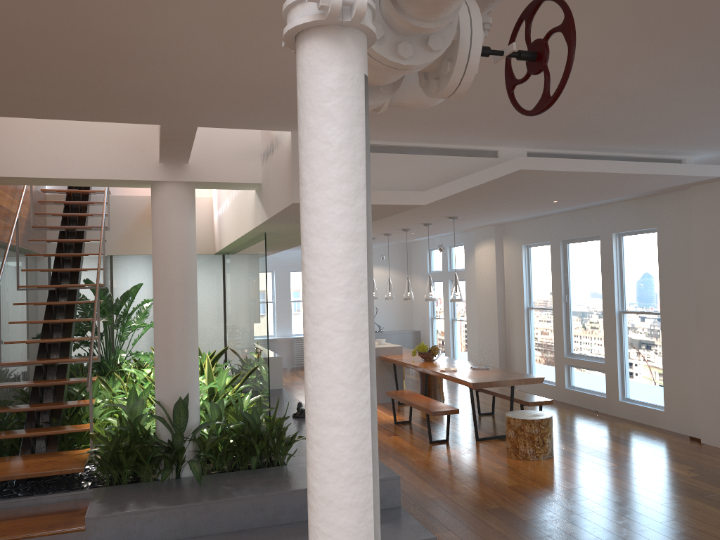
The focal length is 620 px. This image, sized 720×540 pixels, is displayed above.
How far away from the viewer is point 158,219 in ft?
15.4

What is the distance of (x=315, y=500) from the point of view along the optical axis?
0.88 meters

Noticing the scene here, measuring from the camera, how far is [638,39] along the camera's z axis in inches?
98.8

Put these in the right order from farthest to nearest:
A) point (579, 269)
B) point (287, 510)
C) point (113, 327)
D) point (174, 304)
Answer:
point (579, 269) → point (113, 327) → point (174, 304) → point (287, 510)

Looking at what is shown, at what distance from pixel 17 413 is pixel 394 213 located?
151 inches

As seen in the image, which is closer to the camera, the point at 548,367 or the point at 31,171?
the point at 31,171

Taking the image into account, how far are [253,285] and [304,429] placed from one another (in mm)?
1526

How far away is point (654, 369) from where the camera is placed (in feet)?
24.4

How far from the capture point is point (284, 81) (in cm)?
289

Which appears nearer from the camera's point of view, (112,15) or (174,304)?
(112,15)

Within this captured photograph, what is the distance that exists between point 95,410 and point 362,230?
547 cm

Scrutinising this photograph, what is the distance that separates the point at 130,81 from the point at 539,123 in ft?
7.68

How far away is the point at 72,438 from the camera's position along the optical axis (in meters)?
5.25

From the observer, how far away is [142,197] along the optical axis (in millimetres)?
8666

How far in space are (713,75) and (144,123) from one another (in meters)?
2.97

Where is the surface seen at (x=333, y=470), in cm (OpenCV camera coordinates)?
(-4, 28, 86)

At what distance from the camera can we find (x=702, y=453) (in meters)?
6.18

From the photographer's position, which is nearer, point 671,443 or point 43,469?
point 43,469

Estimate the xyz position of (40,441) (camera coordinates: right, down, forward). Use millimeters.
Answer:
(-2552, 1373, 4980)

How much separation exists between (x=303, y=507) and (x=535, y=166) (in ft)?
9.35

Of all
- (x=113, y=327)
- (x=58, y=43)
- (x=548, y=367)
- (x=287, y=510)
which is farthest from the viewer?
(x=548, y=367)

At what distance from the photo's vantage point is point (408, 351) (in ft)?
32.3

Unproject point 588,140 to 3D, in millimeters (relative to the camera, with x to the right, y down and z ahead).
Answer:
(1576, -891, 4307)
